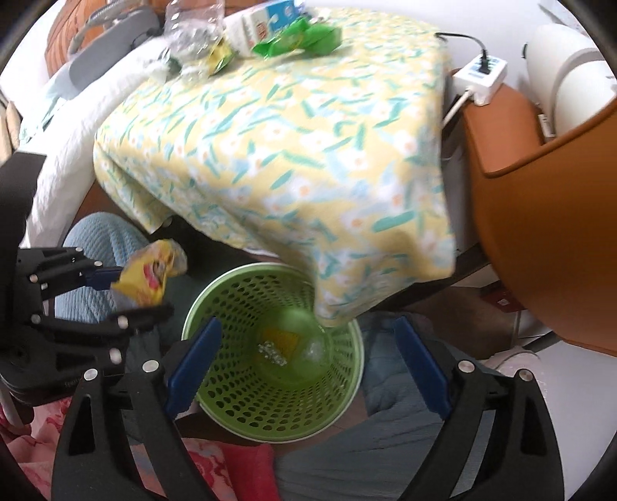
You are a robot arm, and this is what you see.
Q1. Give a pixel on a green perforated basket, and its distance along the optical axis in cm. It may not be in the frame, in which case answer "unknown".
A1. (231, 385), 37.7 centimeters

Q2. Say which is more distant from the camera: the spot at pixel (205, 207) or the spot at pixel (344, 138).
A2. spot at pixel (205, 207)

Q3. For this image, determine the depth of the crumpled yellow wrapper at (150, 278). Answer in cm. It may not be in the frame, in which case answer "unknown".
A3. 14.8

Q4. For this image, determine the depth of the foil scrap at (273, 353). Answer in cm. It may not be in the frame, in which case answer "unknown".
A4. 52.9

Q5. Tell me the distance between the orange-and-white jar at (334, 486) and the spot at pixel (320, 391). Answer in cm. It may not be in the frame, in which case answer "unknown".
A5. unknown

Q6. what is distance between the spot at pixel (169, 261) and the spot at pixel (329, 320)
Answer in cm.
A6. 17.6

